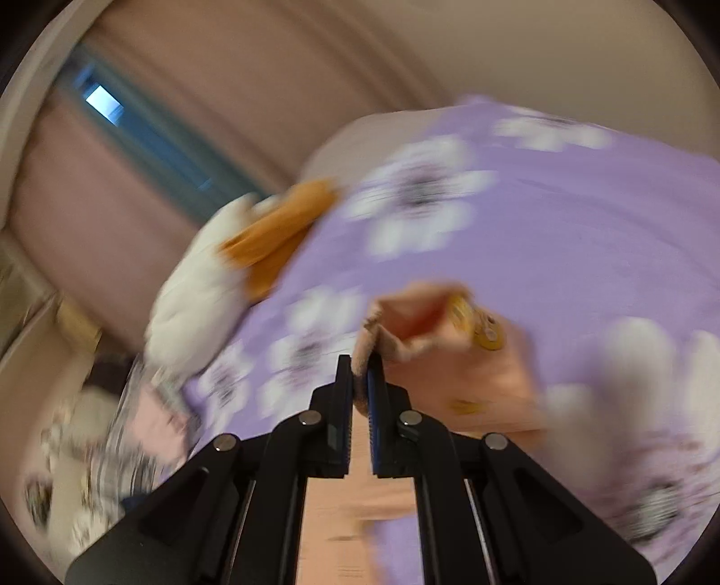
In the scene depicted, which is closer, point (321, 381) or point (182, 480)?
point (182, 480)

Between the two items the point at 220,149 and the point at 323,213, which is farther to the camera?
the point at 220,149

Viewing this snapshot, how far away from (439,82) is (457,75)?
0.176m

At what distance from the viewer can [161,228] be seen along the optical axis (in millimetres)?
1107

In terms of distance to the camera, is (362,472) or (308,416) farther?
(362,472)

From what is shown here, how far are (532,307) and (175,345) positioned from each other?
2.243 ft

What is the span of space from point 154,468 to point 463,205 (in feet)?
4.387

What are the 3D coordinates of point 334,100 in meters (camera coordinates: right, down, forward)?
(-0.117, -0.868, 1.011)

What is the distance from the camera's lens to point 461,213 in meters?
0.373

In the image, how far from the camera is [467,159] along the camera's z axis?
1.366ft

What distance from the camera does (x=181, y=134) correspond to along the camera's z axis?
0.901m

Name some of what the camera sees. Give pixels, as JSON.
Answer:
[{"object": "leg cuff", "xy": [427, 319]}]

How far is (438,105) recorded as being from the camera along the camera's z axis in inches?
43.25

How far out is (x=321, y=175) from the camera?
87.4 cm

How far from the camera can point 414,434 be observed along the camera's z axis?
0.227ft

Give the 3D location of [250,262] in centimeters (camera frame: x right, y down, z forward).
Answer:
(-20.8, -5.9, 49.1)

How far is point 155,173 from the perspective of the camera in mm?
955

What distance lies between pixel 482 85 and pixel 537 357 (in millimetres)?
1105
